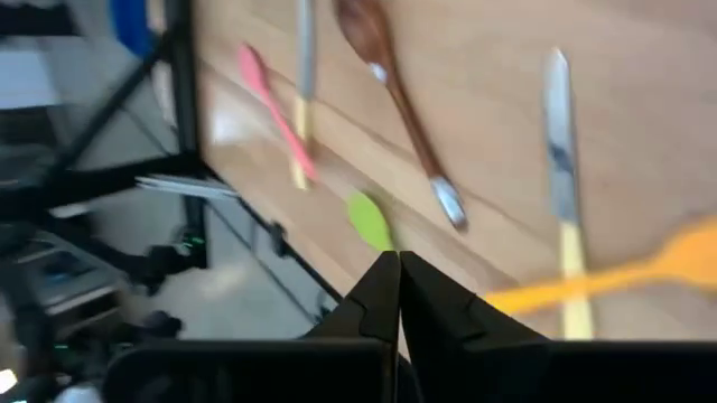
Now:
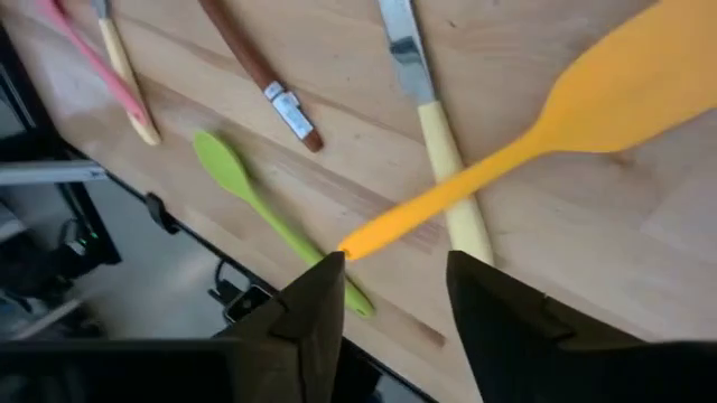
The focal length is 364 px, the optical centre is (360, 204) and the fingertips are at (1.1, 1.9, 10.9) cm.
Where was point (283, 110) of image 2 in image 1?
[443, 197]
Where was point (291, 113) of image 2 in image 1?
[449, 201]
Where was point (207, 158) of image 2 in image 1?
[357, 215]
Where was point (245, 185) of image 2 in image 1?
[386, 242]
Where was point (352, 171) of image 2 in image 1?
[486, 252]
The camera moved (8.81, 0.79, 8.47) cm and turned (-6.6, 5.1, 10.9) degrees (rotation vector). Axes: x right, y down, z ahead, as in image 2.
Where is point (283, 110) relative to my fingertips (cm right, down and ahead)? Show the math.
Same point in image 1: (443, 197)
Lens distortion: small
With the camera's turn undone = (443, 197) rotated by (6.6, -5.1, -10.9) degrees = (404, 143)
Disparity in x = 404 - 283 = 121 px
Pixels from centre = 404 - 360 = 44 px
Depth = (focal length * move right - pixels from centre * move ahead) / disparity = (364 * 8.81 - 44 * 8.47) / 121 = (3206.84 - 372.68) / 121 = 2834.16 / 121 = 23.4 cm
Right of the camera = (x - centre x) * depth / focal length = (283 - 360) * 23.4 / 364 = -5.0 cm
Down from the camera = (y - centre y) * depth / focal length = (110 - 204) * 23.4 / 364 = -6.0 cm
From the fingertips = (right, down, depth) - fingertips = (-5.0, -6.0, 23.4) - (1.1, 1.9, 10.9) = (-6.1, -7.9, 12.5) cm
If I closed now, would that point be between the fingertips? no
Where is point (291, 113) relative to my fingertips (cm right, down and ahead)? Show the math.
Same point in image 1: (449, 201)
Lens distortion: small
With the camera's turn undone = (449, 201) rotated by (6.6, -5.1, -10.9) degrees = (410, 146)
Disparity in x = 410 - 291 = 119 px
Pixels from centre = 410 - 360 = 50 px
Depth = (focal length * move right - pixels from centre * move ahead) / disparity = (364 * 8.81 - 50 * 8.47) / 119 = (3206.84 - 423.5) / 119 = 2783.34 / 119 = 23.4 cm
Right of the camera = (x - centre x) * depth / focal length = (291 - 360) * 23.4 / 364 = -4.4 cm
Down from the camera = (y - centre y) * depth / focal length = (113 - 204) * 23.4 / 364 = -5.9 cm
From the fingertips = (right, down, depth) - fingertips = (-4.4, -5.9, 23.4) - (1.1, 1.9, 10.9) = (-5.5, -7.8, 12.5) cm
If I closed now, would that point be between the fingertips? no
